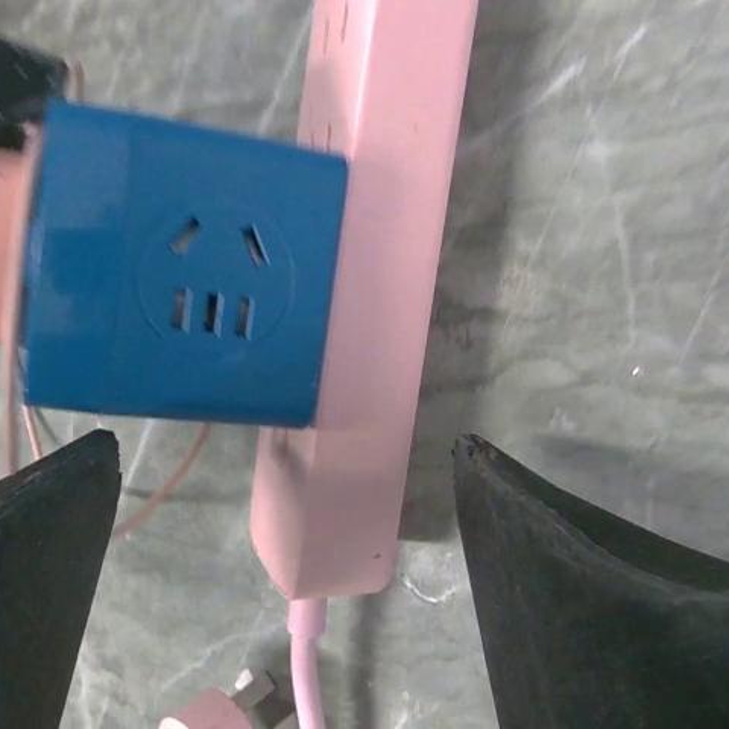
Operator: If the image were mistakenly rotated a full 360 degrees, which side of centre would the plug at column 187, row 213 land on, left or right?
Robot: Left
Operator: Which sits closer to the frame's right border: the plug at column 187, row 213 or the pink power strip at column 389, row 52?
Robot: The pink power strip
